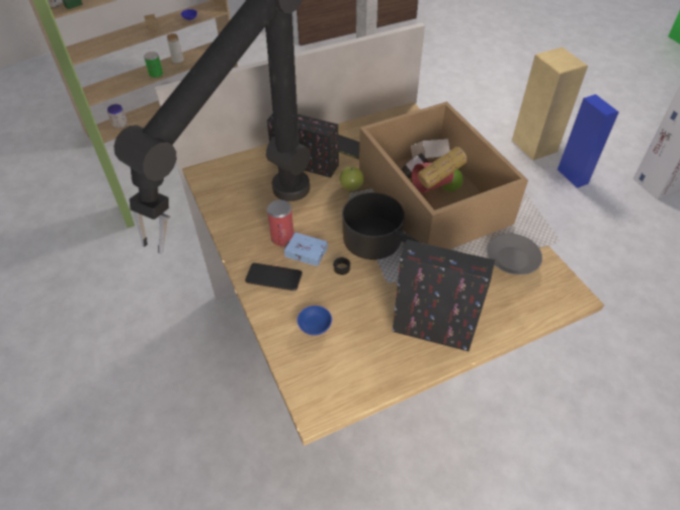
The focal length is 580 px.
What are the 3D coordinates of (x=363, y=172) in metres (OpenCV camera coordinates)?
(0.074, -0.254, 1.780)

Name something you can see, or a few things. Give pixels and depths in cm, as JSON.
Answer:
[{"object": "box", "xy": [430, 149], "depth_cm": 174.5}, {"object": "phone", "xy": [273, 276], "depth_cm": 153.6}, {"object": "bowl", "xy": [314, 320], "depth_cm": 144.9}]

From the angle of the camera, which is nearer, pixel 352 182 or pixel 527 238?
pixel 527 238

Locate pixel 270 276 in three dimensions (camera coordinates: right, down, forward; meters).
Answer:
(-0.182, 0.057, 1.536)

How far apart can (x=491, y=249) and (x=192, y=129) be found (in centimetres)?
94.6

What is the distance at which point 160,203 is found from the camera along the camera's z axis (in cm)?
129.6

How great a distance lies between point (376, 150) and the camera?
1631mm

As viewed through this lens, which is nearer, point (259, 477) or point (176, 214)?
point (259, 477)

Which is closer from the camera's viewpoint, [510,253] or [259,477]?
[510,253]

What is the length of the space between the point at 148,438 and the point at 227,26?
1.389 m

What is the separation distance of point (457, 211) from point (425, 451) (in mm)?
893

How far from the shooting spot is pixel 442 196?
173.5cm

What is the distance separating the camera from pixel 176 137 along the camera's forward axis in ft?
4.059

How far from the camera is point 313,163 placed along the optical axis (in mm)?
1783

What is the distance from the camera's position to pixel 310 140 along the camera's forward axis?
1.718 metres

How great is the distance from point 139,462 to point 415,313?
3.805ft

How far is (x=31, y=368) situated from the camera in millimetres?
2160

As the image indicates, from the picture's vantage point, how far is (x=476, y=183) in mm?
1753
